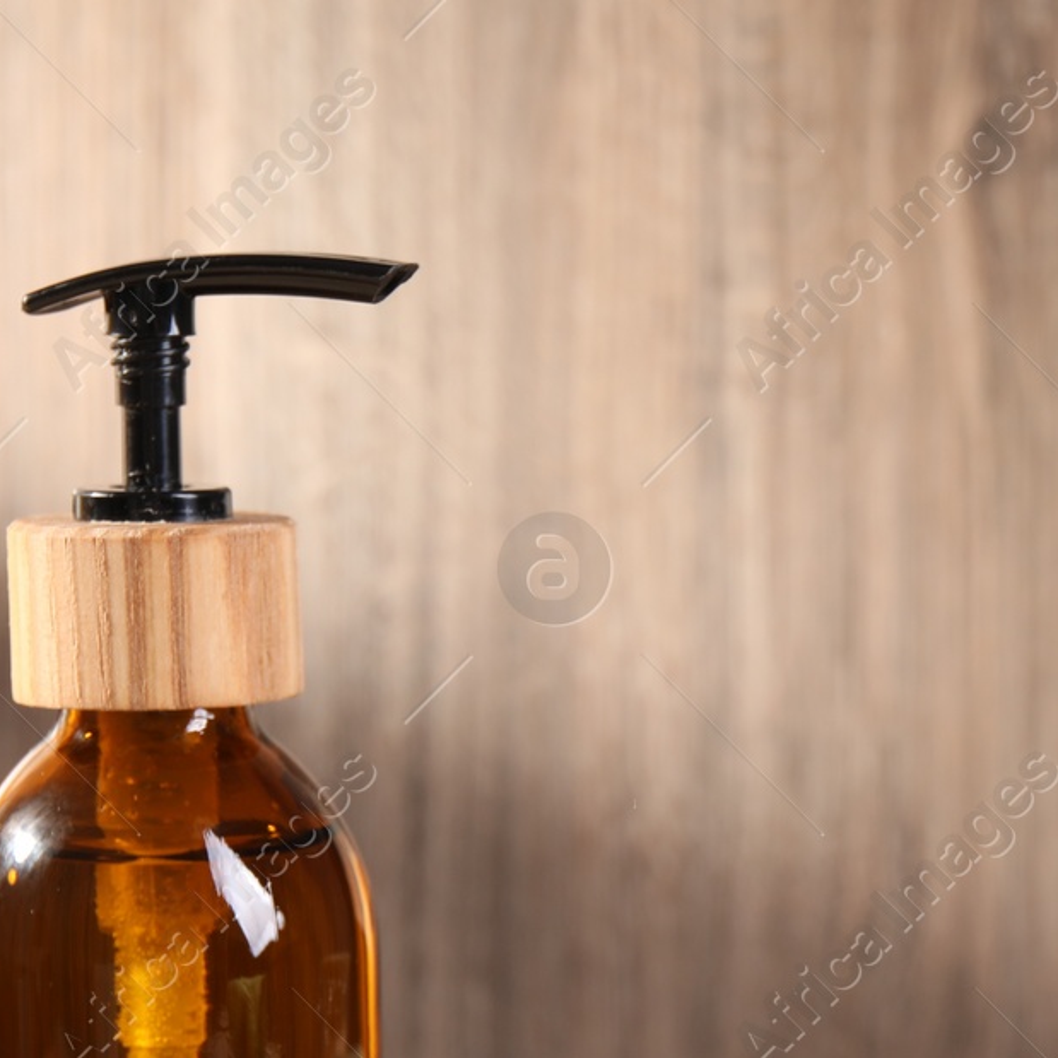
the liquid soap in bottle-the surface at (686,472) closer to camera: the liquid soap in bottle
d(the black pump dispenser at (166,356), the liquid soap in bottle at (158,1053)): 4.0in
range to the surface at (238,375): 27.7in
